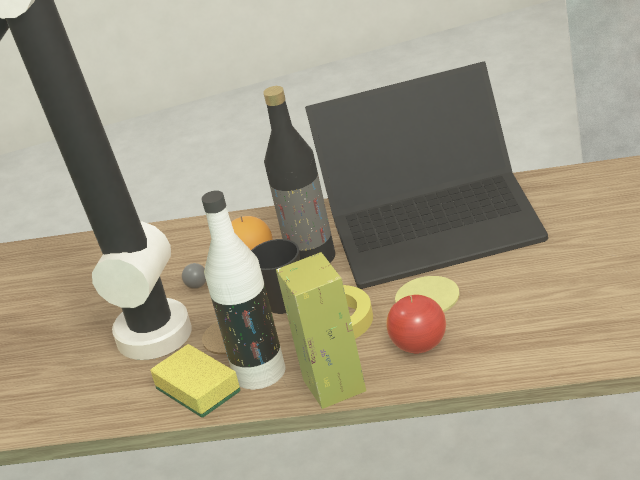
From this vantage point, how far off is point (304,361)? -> 2.07 m
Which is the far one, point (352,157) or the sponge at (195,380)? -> point (352,157)
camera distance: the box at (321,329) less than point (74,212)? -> yes
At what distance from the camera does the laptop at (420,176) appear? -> 2.45 m
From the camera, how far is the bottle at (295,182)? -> 2.26 m
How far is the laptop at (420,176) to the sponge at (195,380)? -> 0.56 m
